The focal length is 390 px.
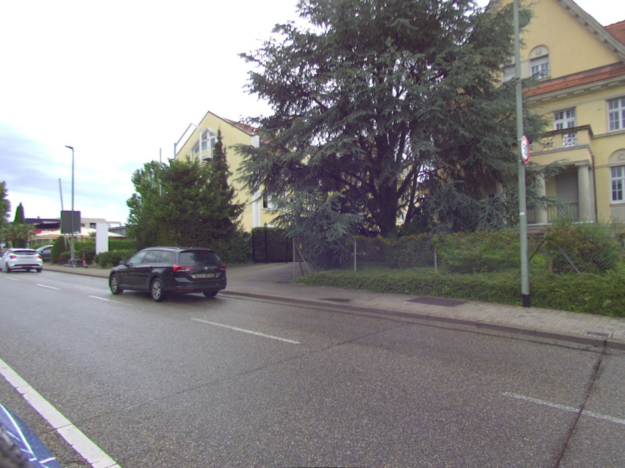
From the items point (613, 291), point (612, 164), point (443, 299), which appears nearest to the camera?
point (613, 291)

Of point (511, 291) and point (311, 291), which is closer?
point (511, 291)

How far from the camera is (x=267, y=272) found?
18753mm

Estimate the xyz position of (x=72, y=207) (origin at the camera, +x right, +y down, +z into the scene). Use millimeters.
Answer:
(-18019, -1945, 29851)

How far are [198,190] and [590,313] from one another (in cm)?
1869

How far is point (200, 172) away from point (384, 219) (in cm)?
1019

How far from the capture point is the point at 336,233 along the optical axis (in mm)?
12246

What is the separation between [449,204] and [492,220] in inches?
75.9

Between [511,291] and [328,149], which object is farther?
[328,149]

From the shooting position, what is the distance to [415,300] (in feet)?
31.9

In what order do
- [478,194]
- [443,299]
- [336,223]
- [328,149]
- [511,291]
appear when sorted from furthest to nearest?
1. [478,194]
2. [336,223]
3. [328,149]
4. [443,299]
5. [511,291]

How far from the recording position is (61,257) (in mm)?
32408

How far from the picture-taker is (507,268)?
10971 mm

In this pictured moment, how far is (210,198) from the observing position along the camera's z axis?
820 inches

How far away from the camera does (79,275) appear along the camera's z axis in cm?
2231

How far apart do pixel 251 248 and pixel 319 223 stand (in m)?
11.3

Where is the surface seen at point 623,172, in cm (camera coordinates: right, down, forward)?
(1490, -287, 1821)

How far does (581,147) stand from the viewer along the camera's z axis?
17330 mm

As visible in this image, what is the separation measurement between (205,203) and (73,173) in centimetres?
1598

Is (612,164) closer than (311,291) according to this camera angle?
No

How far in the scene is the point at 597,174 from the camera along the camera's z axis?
1869 cm

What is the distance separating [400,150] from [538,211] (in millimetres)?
9990

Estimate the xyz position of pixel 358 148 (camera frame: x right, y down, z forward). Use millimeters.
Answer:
(1396, -2507, 11725)
